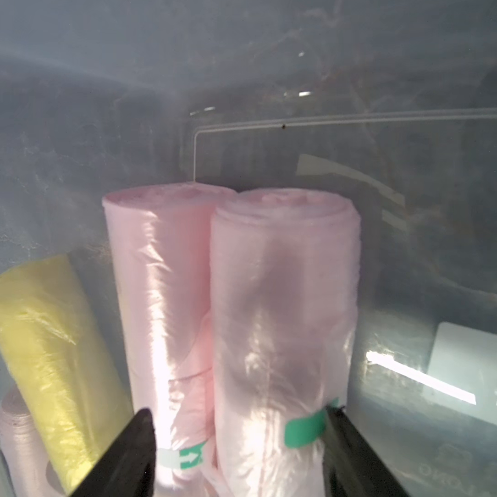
How far apart sideways are the gripper tips and the pink cylindrical plastic trash-bag roll @ (262, 338), and in what direction?
0.7 cm to the right
What's the approach distance from the fingertips to the yellow roll @ (36, 307)?
Options: 4.2 cm | 7.3 cm
7.3 cm
sideways offset the yellow roll @ (36, 307) vs gripper
Options: 10.8 cm to the right | 10.8 cm to the left
10.8 cm to the left
